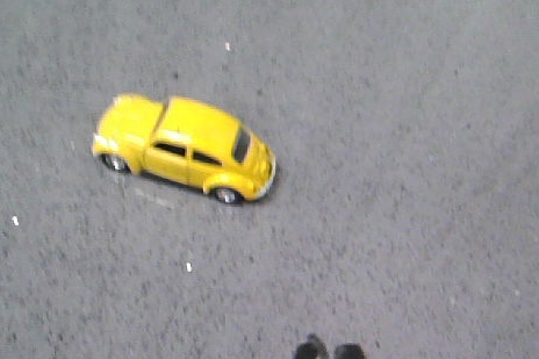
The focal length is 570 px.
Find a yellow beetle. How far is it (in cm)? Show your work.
Pixel: (182, 141)
Endpoints: (101, 120), (275, 170)
Span in the image = √((275 − 101)² + (170 − 120)²) = 181 px
Actual span ≈ 10.9 cm
Depth = focal length × actual span ÷ span in the image = 570 × 10.9 ÷ 181 = 34.3 cm
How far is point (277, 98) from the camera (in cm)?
42.5
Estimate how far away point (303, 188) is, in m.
0.39
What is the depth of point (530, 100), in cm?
50.7
